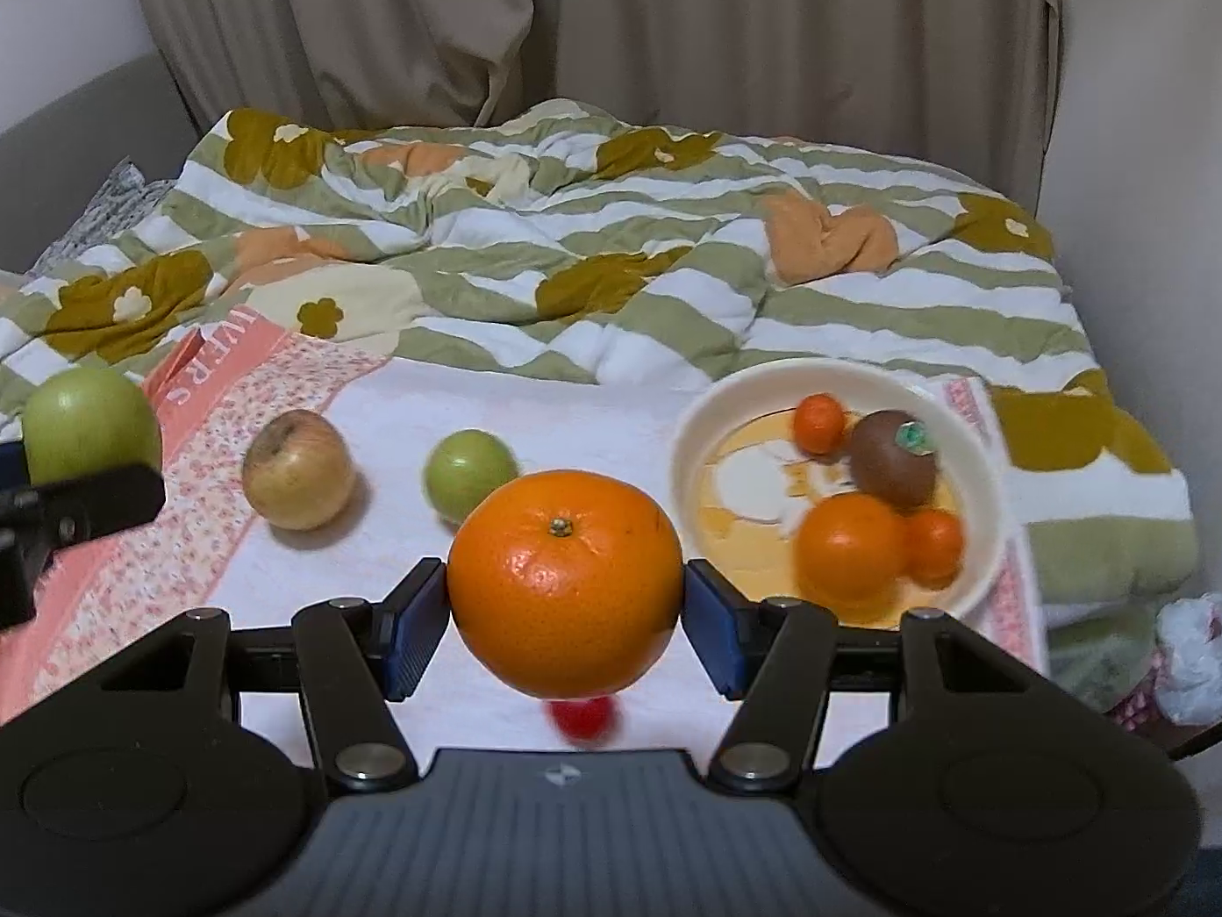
**If a laser dot intended for the red fruit located at (587, 721) fell on the kiwi, would the dot be off to the left or right of where it should be?**
right

**Tap the kiwi on its right side, camera view. Does the kiwi end up farther or closer, relative to the red fruit located at (587, 721)?**
closer

**Should the photographer's focus distance for the kiwi be set nearer or farther compared with that for the orange located at (568, 563)?**
farther

